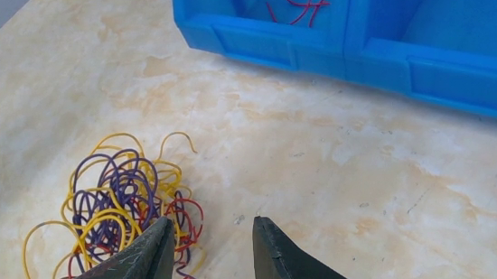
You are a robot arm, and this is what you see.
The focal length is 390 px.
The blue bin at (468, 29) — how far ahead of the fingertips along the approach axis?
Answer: Depth-wise, along the approach, the blue bin at (468, 29) lies in front of the fingers by 0.184 meters.
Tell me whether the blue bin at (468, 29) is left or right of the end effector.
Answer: With respect to the fingers, the blue bin at (468, 29) is located on the right.
